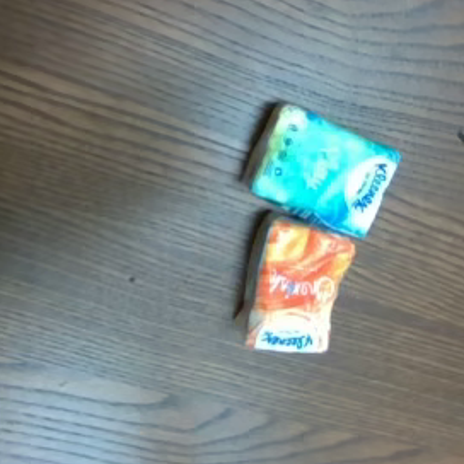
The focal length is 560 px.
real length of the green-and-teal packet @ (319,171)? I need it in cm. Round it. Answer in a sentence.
The object referred to as the green-and-teal packet @ (319,171) is roughly 7 cm long.
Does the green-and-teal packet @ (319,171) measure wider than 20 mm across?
Yes
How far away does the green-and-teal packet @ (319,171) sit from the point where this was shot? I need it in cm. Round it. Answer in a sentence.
The z-distance from the camera to the green-and-teal packet @ (319,171) is 30 cm.
